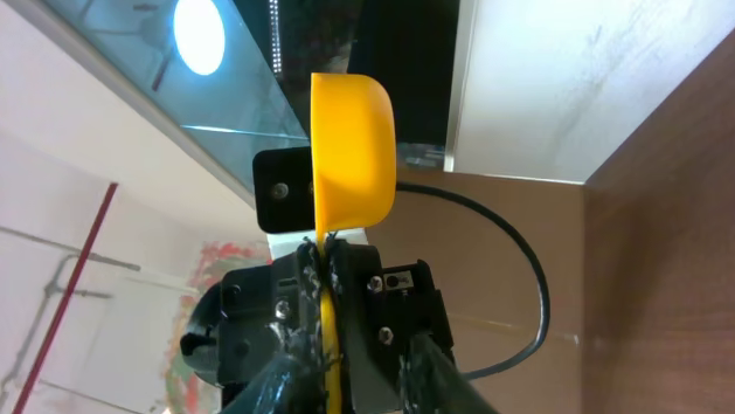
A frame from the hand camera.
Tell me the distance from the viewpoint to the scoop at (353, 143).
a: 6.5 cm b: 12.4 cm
b
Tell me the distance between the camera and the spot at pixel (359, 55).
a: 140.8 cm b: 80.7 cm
b
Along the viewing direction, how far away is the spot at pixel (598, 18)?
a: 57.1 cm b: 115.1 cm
a
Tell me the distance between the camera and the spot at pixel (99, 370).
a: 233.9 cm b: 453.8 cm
a
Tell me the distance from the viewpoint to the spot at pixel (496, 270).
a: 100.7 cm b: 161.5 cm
a
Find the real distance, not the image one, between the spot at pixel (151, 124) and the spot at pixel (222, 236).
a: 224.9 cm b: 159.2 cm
b
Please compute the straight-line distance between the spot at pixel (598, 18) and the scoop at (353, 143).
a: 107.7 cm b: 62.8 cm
b
